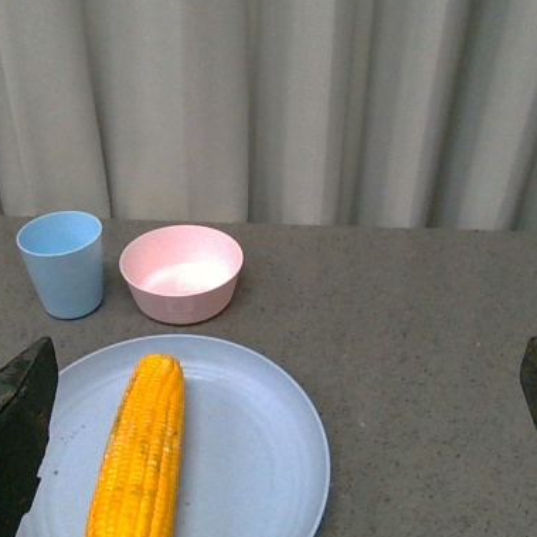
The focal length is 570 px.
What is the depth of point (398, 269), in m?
0.605
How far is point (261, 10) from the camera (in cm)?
59.9
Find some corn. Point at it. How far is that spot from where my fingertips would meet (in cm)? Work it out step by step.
Where the fingertips would meet: at (276, 351), depth ≈ 10.0 cm
Corn: at (132, 509), depth ≈ 31.5 cm
Ahead = object depth − fingertip depth = 31.5 − 10.0 = 21.5 cm
Right of the fingertips ≈ -6.4 cm
Down from the fingertips ≈ 13.7 cm
Distance = √(ahead² + right² + down²) = √(21.5² + (-6.4)² + 13.7²) = 26.3 cm
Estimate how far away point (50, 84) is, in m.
0.609
